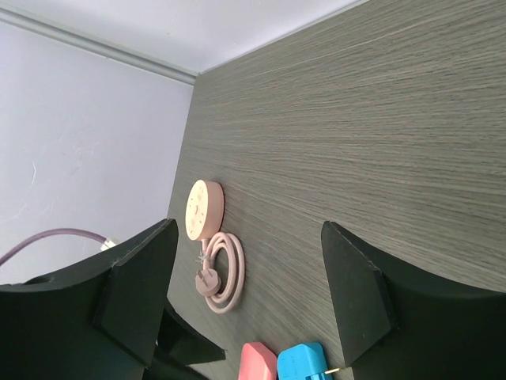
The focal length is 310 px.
How far is the round pink socket at (202,210) displaced sideways from the gripper fingers, in cm? Return JSON. Use signs: + is left. -> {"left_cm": 8.0}
Estimate depth: the round pink socket at (202,210). (in cm) Return JSON. -> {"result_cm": 48.7}
